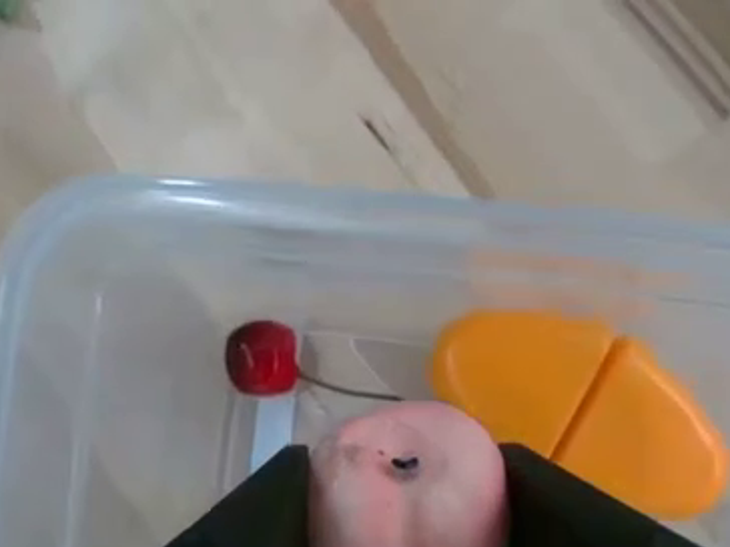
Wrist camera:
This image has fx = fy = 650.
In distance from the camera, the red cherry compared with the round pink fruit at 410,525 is farther.
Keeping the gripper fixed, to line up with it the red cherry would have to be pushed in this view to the right.
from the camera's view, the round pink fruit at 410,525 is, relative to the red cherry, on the right.
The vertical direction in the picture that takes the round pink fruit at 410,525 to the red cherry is up.
